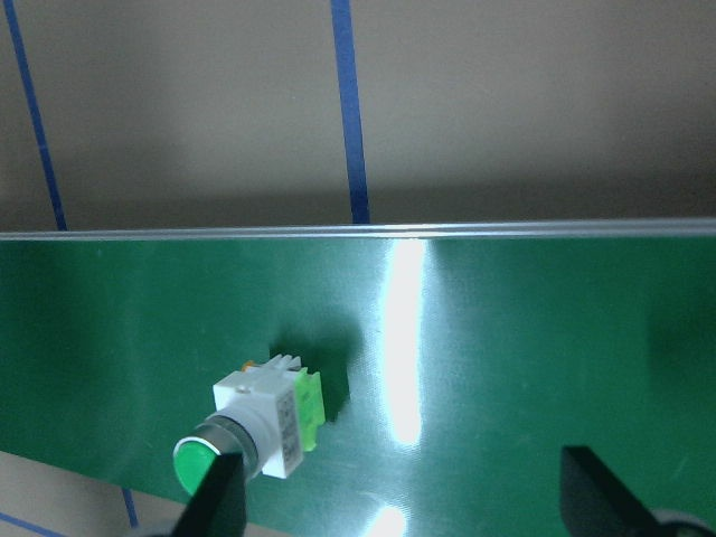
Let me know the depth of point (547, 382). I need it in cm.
Roughly 18.4 centimeters.
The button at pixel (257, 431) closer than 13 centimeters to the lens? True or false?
False.
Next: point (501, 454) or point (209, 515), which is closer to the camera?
Point (209, 515).
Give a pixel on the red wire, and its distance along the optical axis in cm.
I can't tell, because I don't see any red wire.
